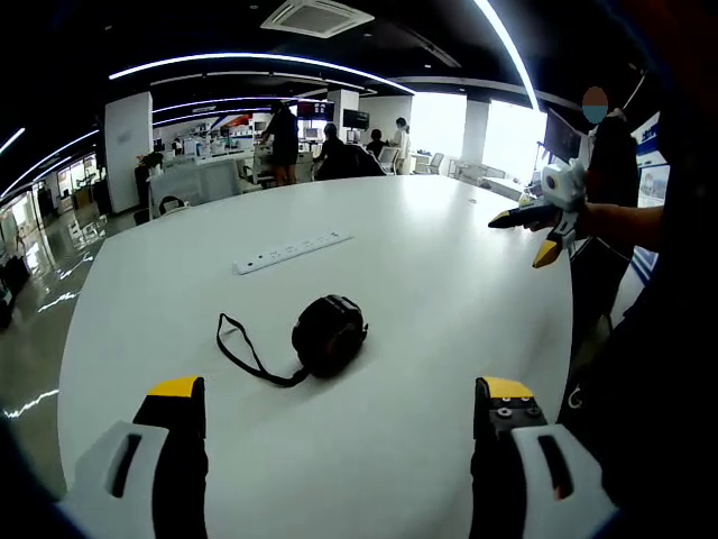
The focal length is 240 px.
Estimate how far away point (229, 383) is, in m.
0.243
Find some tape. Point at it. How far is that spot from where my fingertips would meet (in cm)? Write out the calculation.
Where the fingertips would meet: at (357, 383), depth ≈ 11.6 cm
Tape: at (328, 332), depth ≈ 24.0 cm
Forward = object depth − fingertip depth = 24.0 − 11.6 = 12.4 cm
Right of the fingertips ≈ -2.7 cm
Down from the fingertips ≈ 0.4 cm
Distance = √(forward² + right² + down²) = √(12.4² + (-2.7)² + 0.4²) = 12.7 cm
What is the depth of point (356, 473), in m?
0.172
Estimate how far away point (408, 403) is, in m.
0.244
